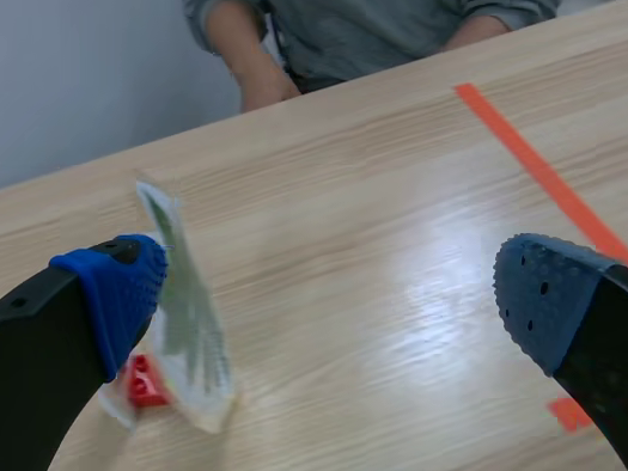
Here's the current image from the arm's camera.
Prompt: camera to the point at (97, 340) distance pls
I need it in centimetres.
Response: 9.3 centimeters

Prompt: Guess how far the red block located at (147, 385) is from the lens. I need it in centimetres.
Response: 32.1 centimeters

Prompt: closest to cam between the point at (184, 163) and the point at (395, 22)?
Response: the point at (184, 163)

Prompt: What distance is the point at (96, 319) from the camera at? I need it in centimetres.
Response: 9.1 centimeters

Prompt: Quick one: depth of the point at (530, 429)? I need it in centimetres.
Response: 29.2 centimeters

